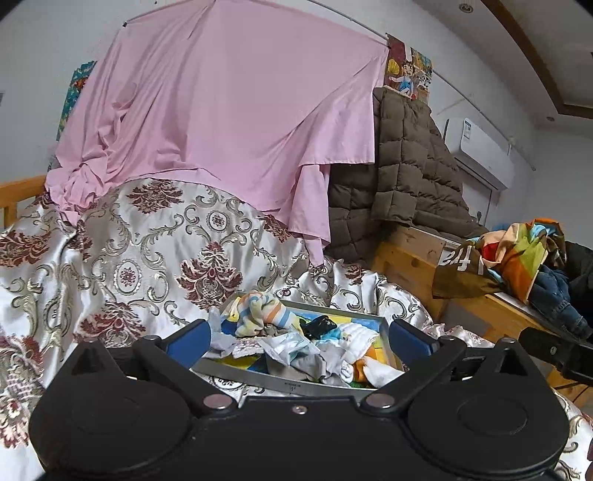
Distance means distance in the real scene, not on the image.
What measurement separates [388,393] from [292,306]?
0.56 metres

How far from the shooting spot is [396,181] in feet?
2.50

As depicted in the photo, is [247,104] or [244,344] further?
[247,104]

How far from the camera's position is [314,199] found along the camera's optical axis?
863mm

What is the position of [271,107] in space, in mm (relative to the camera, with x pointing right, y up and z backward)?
(-118, 606, -1013)

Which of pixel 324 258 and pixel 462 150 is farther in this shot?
pixel 462 150

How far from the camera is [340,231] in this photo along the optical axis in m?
0.88

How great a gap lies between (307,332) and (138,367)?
1.448ft

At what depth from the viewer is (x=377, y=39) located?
1118 mm

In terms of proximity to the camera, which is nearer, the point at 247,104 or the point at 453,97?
the point at 247,104

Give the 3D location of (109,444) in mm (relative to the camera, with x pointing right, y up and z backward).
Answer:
(-38, -38, -36)

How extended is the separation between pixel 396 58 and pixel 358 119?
769 millimetres

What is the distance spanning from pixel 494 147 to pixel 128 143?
2.09 metres

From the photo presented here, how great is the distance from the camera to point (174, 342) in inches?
4.06

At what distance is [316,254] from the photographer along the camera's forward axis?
33.36 inches

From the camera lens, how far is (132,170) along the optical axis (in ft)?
2.84

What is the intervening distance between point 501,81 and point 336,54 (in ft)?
5.70

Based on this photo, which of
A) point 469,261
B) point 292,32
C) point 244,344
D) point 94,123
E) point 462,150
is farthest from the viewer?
point 462,150

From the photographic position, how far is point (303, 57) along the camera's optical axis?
3.246 ft

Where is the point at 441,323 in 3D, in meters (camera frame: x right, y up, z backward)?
(0.336, -0.162, -0.584)

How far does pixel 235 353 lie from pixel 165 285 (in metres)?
0.26

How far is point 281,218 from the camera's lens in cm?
97.4

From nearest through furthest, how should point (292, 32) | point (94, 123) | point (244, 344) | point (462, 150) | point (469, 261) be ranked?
point (244, 344), point (469, 261), point (94, 123), point (292, 32), point (462, 150)
